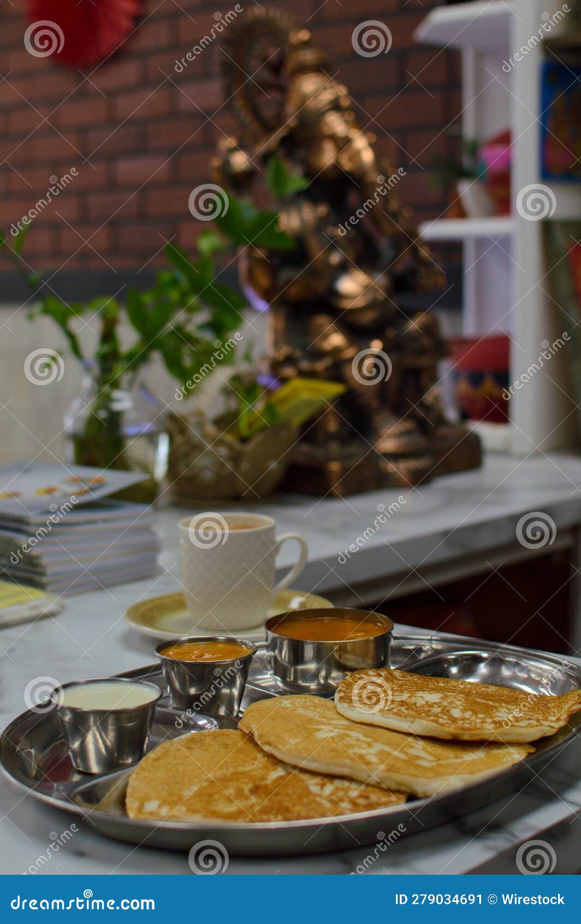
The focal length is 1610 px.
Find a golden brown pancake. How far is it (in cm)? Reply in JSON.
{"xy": [370, 748], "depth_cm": 92.4}
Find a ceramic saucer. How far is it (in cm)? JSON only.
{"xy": [179, 617], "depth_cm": 121.0}
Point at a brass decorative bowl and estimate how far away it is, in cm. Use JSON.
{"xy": [225, 459], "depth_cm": 154.3}
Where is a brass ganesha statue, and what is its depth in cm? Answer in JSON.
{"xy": [336, 269], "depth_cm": 164.5}
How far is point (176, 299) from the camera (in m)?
1.535
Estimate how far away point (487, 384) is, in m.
1.897
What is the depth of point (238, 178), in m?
1.677
